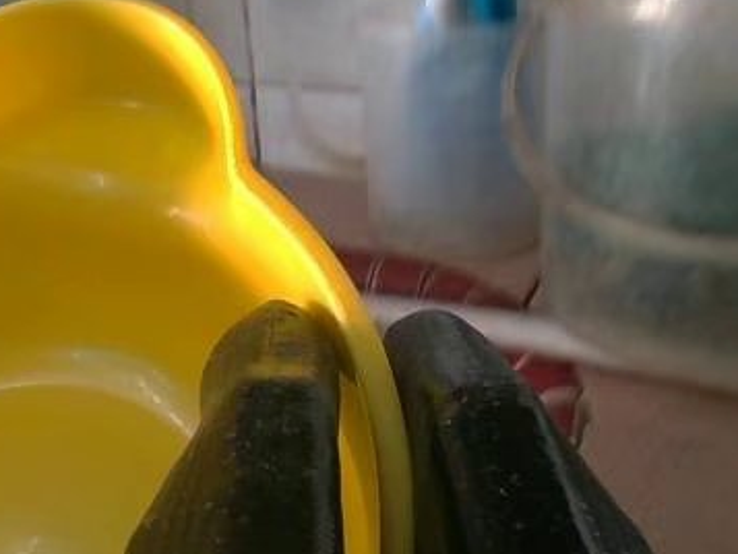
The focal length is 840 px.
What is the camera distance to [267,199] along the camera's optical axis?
10.2 cm

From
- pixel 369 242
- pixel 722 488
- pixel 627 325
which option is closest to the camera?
pixel 722 488

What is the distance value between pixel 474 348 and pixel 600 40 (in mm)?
133

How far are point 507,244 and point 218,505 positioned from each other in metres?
0.221

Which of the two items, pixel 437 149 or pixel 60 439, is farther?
pixel 437 149

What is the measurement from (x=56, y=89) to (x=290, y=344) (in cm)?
6.9

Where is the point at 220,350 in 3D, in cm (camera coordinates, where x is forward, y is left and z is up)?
(8.4, 1.5, -0.7)

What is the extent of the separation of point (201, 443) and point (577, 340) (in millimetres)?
172

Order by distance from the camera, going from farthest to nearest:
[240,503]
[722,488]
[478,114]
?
[478,114]
[722,488]
[240,503]

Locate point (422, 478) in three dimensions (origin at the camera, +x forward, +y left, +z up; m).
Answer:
(0.072, -0.004, -0.017)

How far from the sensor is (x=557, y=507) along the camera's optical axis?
0.063 m

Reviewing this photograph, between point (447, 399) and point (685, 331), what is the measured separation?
0.149 metres

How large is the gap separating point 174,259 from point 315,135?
236 mm

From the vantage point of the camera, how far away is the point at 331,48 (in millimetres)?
338

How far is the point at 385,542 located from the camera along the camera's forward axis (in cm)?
7.1

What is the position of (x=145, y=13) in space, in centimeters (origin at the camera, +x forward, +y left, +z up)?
(11.7, 3.2, 3.8)

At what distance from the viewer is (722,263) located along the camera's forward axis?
0.631 feet

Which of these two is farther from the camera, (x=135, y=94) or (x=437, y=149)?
(x=437, y=149)

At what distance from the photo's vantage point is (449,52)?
0.250 meters

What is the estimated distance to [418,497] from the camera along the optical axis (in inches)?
2.82

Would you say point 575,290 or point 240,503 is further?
point 575,290

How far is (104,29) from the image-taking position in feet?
0.395

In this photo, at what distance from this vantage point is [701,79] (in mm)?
183
